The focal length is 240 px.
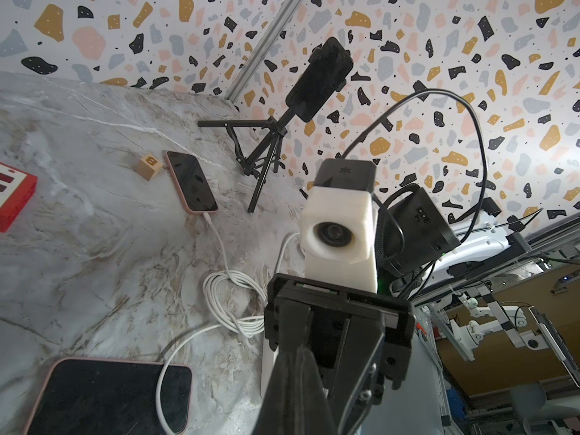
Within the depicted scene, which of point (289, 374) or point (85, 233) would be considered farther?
point (85, 233)

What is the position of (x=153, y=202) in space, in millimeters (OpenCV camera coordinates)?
(-244, -25, 444)

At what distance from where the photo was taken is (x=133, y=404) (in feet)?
0.886

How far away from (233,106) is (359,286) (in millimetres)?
863

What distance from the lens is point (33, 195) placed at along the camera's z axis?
326 millimetres

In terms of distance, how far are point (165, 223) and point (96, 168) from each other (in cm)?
12.9

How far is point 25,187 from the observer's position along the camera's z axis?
0.296 m

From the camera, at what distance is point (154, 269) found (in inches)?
15.01

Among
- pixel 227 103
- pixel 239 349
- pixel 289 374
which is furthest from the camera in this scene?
pixel 227 103

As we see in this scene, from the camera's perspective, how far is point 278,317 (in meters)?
0.164

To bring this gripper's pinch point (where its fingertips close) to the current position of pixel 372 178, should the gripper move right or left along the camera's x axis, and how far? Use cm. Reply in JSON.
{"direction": "right", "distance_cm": 3.9}

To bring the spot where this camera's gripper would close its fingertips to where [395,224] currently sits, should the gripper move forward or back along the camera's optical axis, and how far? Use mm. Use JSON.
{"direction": "forward", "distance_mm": 108}

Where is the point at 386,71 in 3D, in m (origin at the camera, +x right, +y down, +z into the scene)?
(0.301, -0.422, 0.764)

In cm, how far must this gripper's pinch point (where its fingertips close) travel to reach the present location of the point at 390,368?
9.4

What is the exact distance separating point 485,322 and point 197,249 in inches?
56.29

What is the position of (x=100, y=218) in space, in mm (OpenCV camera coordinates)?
(-279, 2, 368)

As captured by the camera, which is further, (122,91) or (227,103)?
(227,103)

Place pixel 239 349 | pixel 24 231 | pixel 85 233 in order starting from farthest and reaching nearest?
pixel 239 349 → pixel 85 233 → pixel 24 231

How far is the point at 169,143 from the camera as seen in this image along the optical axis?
557 millimetres

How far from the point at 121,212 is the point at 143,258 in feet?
0.265

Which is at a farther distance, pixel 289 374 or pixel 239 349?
pixel 239 349

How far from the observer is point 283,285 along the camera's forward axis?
17.9cm

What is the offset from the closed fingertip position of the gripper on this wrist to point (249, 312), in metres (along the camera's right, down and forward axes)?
(-0.078, 0.116, 0.367)

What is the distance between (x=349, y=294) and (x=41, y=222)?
1.271 ft

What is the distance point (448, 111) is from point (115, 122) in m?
0.872

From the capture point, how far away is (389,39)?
737 mm

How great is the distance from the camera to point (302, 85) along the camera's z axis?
52.0 cm
